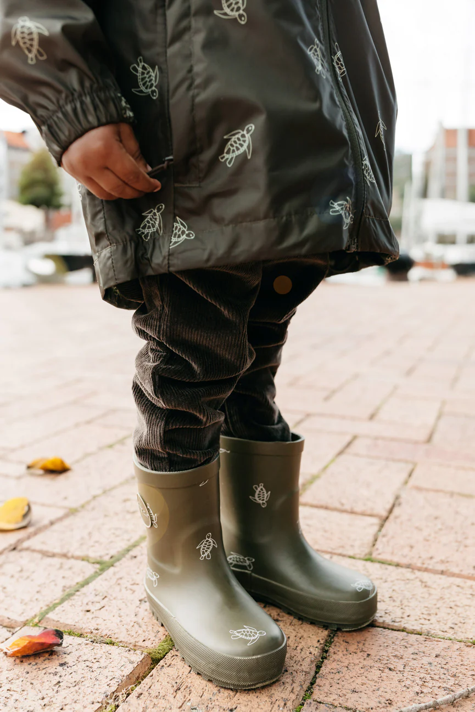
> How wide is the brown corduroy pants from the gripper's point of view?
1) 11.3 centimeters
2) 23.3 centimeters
2
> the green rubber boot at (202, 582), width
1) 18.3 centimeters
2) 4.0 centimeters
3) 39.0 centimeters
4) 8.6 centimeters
4
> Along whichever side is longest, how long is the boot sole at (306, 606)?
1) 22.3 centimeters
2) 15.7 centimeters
2
